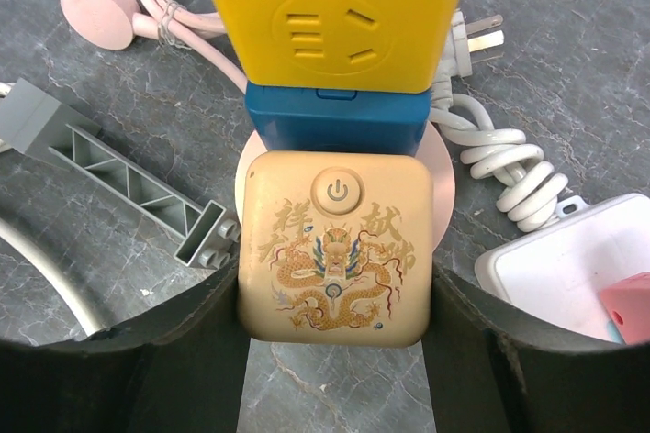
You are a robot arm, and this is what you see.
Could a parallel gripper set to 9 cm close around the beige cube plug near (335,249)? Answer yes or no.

Yes

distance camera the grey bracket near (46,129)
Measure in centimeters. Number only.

19.9

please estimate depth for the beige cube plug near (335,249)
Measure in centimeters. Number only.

11.4

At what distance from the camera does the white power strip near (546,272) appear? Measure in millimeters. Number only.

167

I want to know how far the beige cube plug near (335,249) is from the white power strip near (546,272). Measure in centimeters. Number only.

10.5

